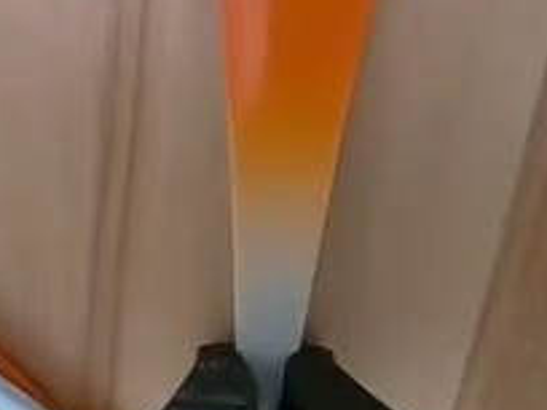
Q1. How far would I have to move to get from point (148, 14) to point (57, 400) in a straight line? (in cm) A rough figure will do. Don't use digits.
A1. Five centimetres.

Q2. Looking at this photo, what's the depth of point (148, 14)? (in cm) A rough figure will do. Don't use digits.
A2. Eight centimetres.

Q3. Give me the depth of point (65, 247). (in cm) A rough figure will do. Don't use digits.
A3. Nine centimetres.

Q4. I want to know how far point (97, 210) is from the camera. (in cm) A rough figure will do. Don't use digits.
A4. Nine centimetres.

